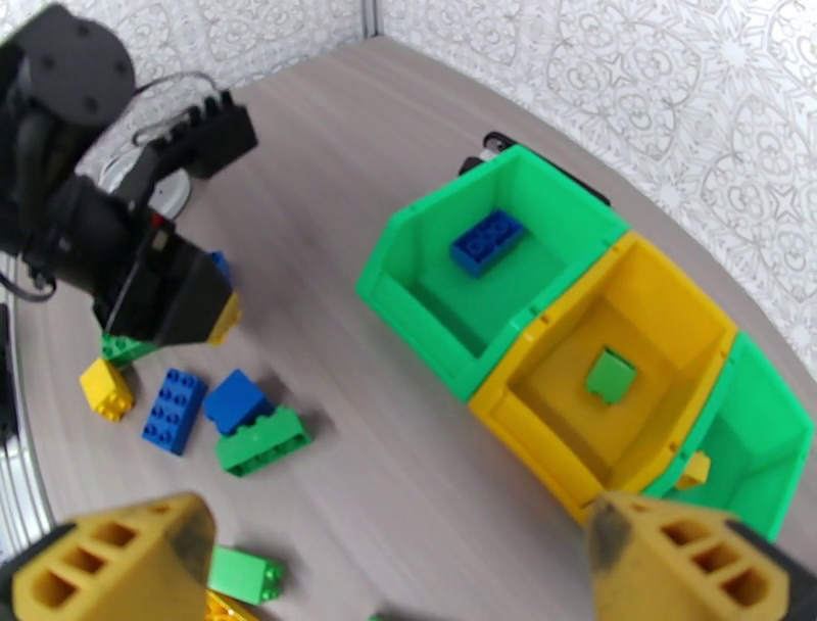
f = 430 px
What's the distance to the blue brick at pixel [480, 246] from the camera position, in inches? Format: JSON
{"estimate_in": 13.8}
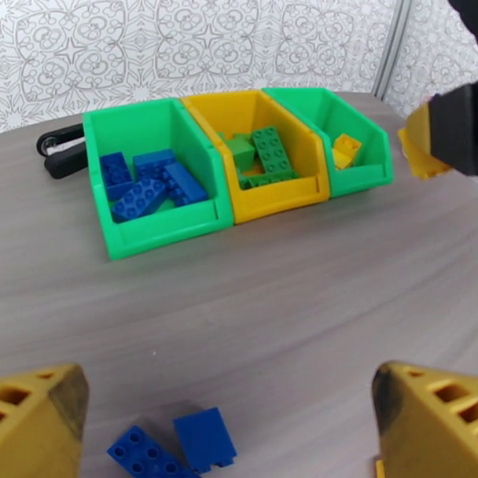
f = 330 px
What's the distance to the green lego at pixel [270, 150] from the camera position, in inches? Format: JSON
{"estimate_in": 15.4}
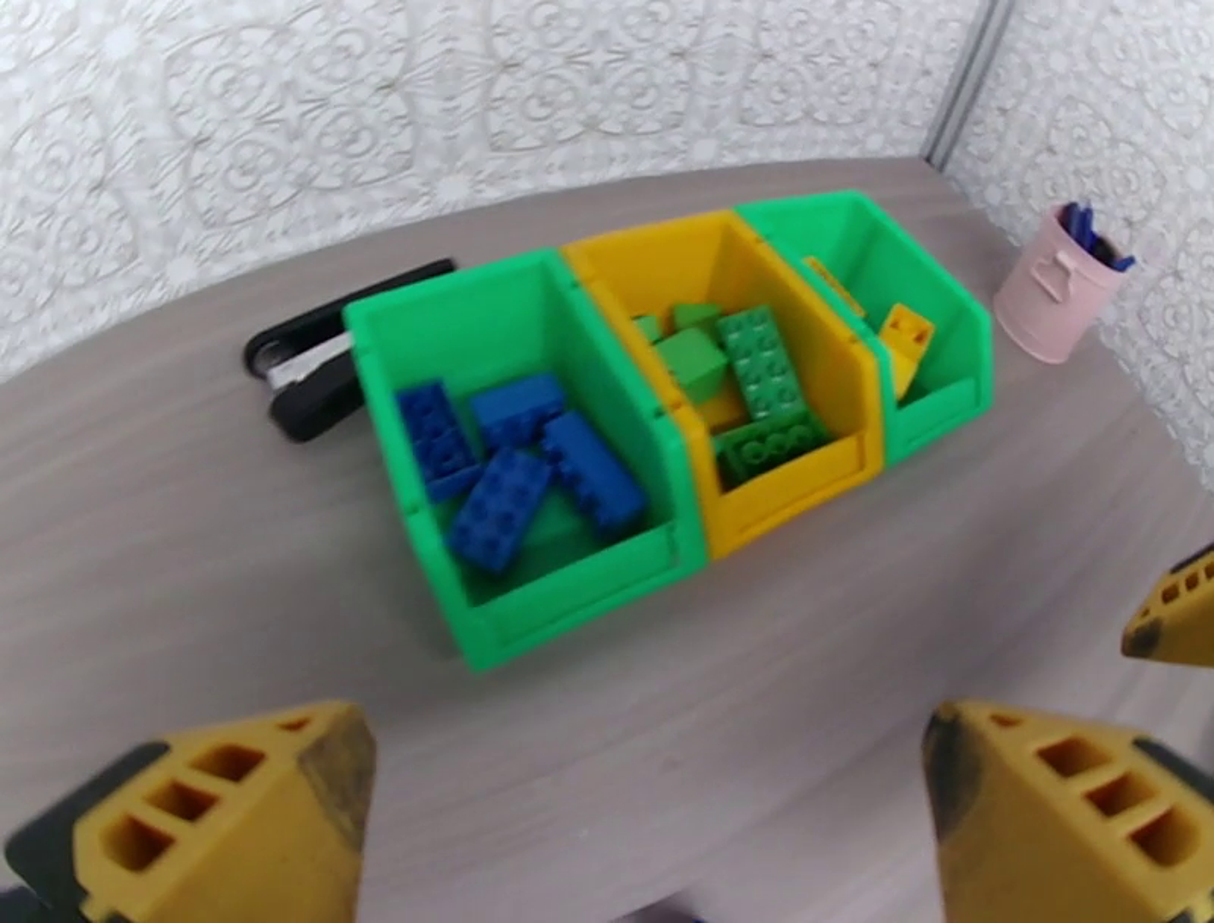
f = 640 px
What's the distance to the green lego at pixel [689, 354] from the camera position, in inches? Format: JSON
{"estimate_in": 14.2}
